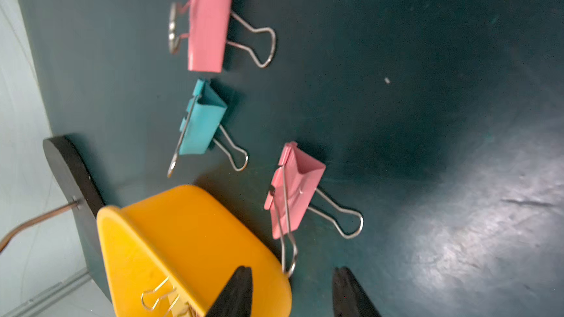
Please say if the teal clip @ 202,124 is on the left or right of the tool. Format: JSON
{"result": "left"}
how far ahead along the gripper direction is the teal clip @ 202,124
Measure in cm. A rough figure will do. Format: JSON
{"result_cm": 8}
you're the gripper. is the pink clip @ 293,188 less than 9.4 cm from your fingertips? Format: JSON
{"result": true}
